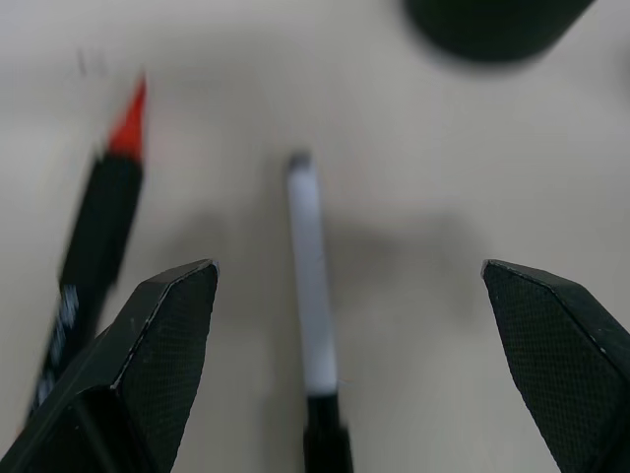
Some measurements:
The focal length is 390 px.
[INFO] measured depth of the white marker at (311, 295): 11.8cm
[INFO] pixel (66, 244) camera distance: 12.1cm
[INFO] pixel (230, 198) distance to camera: 12.6cm
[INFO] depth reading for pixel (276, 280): 11.9cm
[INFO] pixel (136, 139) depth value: 13.0cm
